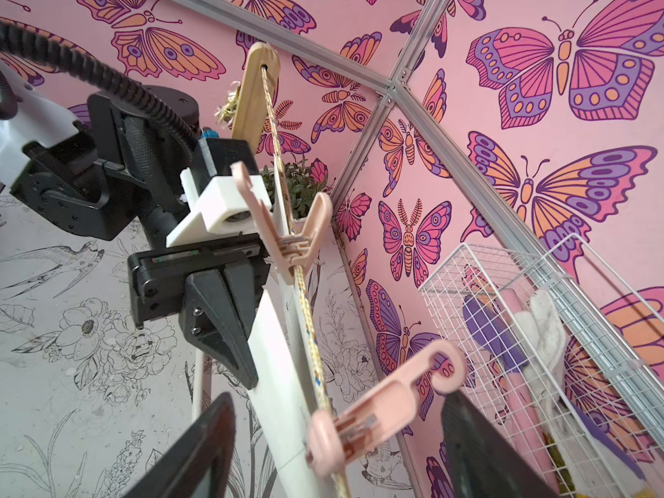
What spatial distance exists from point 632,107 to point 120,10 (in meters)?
0.778

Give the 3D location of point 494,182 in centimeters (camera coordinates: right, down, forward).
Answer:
(26.8, -10.2, 46.8)

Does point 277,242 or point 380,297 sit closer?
point 277,242

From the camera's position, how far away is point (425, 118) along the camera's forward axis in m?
0.570

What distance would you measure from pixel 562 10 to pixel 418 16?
0.996ft

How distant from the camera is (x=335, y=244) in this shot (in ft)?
2.796

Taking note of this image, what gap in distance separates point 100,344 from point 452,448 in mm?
554

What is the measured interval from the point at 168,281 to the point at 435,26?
0.709 m

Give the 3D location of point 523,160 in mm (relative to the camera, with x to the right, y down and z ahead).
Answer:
(292, -125, 430)

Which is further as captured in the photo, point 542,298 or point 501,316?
point 501,316

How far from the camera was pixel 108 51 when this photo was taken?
21.47 inches

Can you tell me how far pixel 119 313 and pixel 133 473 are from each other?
22.9 centimetres

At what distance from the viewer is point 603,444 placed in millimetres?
244

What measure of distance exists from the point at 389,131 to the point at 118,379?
2.359 ft

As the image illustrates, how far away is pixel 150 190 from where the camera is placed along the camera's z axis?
24.2 cm

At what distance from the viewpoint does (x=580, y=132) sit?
367 mm

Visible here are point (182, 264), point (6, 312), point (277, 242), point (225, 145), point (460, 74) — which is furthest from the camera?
point (460, 74)

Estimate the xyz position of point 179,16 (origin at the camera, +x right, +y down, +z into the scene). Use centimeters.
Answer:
(-27.9, -39.7, 53.1)

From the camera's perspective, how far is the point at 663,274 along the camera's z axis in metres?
0.294

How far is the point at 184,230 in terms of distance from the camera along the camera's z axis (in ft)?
0.636

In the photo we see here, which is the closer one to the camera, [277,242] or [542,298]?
[277,242]

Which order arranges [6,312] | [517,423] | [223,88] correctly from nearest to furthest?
[517,423] < [6,312] < [223,88]

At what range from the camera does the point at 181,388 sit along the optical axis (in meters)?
0.474
